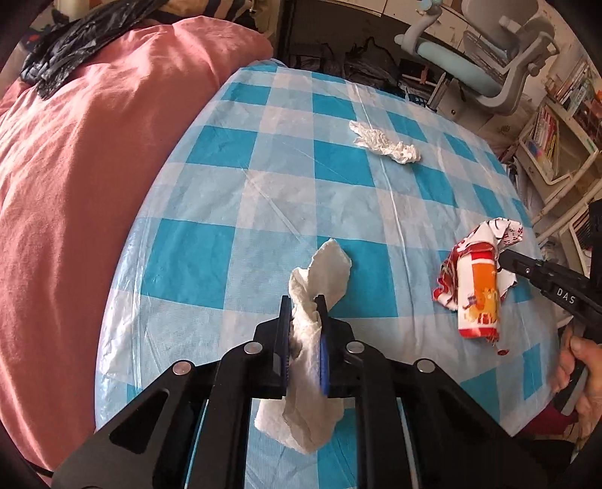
3D distance between point (392, 98) and point (311, 300): 34.6 cm
point (320, 374) camera depth: 8.0 cm
more distant: point (311, 300) or point (295, 401): point (311, 300)
